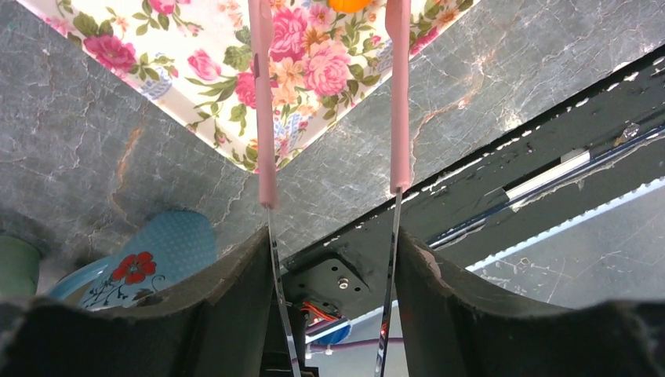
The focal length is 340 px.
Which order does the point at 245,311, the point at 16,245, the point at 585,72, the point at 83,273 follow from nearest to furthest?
the point at 245,311 → the point at 585,72 → the point at 83,273 → the point at 16,245

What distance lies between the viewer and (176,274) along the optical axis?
0.220 meters

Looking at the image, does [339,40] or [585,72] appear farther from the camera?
[585,72]

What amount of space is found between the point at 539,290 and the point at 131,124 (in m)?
0.424

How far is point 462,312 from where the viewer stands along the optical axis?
66 millimetres

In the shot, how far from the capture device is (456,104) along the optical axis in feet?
0.790

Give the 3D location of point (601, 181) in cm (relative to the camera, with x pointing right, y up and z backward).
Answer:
(22.5, 0.7, -28.6)

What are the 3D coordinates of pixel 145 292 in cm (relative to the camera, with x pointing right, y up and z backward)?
(-11.4, -6.1, -20.0)

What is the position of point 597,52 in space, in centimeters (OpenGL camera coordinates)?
(17.4, 9.2, -22.5)

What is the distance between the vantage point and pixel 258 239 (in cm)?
12.2

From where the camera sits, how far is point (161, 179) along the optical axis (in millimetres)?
263

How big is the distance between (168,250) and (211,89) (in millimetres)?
113

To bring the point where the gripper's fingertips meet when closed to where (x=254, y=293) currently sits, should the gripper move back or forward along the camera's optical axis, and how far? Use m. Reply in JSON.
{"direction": "back", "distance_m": 0.043}

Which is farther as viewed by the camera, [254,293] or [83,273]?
[83,273]

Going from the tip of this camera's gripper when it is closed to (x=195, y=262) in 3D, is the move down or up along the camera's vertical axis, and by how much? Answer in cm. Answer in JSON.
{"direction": "down", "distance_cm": 3.4}

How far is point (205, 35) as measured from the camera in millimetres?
200

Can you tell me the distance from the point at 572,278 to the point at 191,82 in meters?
0.414

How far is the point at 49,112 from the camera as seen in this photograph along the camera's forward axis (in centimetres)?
22.6

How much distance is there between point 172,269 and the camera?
22.2 cm

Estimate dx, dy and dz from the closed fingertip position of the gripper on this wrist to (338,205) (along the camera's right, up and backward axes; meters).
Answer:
(0.002, 0.005, -0.140)

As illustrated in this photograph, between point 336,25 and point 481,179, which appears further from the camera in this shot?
point 481,179

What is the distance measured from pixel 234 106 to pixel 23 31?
12.3 centimetres

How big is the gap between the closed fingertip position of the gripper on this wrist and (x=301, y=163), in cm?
12.2

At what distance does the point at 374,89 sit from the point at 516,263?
25.0cm

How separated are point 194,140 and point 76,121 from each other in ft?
0.254

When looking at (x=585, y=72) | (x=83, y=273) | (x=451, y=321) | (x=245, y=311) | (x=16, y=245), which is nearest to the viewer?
(x=451, y=321)

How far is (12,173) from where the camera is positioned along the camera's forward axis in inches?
9.90
